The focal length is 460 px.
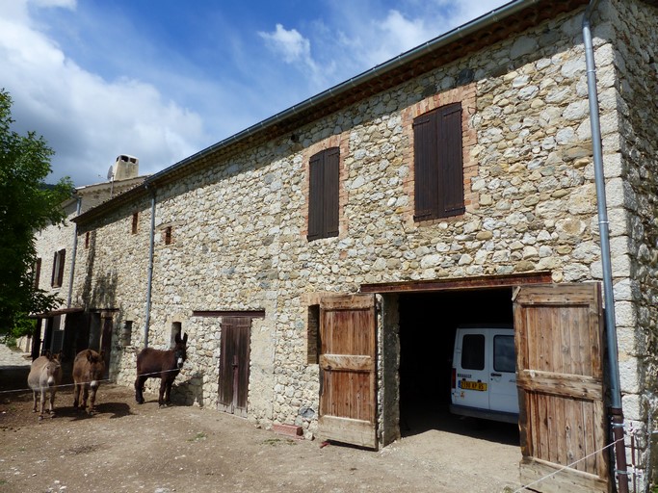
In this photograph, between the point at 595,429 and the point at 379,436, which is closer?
the point at 595,429

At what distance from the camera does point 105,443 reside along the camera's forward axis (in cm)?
764

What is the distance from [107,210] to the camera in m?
15.8

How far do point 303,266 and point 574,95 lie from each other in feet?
16.1

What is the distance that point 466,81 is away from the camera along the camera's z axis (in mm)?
6461

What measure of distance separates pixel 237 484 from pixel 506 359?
4.59 m

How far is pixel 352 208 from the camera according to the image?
7.64m

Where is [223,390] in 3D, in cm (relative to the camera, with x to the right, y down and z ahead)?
(-223, 303, 973)

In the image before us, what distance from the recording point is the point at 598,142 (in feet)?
16.7

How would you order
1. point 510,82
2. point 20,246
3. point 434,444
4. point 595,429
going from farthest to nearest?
point 20,246, point 434,444, point 510,82, point 595,429

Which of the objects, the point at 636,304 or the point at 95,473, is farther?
the point at 95,473

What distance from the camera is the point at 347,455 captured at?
677cm

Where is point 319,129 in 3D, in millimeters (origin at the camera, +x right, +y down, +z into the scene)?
(-178, -2163, 8547)

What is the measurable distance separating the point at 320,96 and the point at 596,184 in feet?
15.5

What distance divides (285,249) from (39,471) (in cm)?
497

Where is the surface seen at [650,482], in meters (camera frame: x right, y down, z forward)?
(3.44, 2.53, 4.94)

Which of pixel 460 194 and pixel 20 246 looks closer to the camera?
pixel 460 194

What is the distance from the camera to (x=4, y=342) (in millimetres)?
24359

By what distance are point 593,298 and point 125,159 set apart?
67.2 feet

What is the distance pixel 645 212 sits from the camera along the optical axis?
546 centimetres

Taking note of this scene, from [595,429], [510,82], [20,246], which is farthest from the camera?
[20,246]

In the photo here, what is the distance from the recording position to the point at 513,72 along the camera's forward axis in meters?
6.02

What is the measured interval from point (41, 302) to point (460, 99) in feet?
45.0
